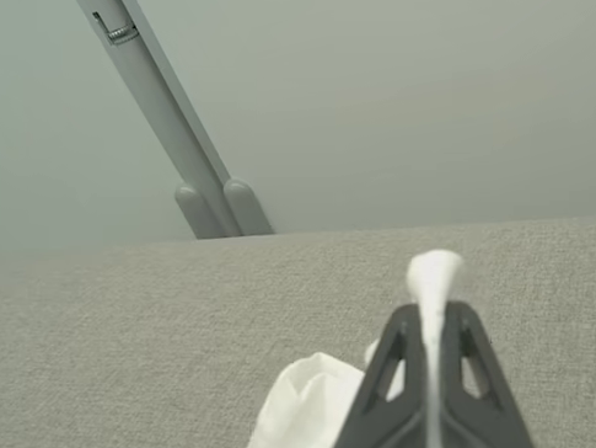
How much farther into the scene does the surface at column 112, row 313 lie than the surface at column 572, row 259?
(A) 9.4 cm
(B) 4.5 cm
(A)
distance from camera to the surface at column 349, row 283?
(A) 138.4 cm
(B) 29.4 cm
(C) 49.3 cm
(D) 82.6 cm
(B)
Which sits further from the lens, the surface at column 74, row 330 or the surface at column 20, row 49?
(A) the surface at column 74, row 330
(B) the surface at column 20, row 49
(B)
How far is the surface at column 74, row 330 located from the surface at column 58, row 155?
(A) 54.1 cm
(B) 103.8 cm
(A)
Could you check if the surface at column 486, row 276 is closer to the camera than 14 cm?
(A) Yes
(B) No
(B)
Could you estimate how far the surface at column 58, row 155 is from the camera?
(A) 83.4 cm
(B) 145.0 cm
(A)
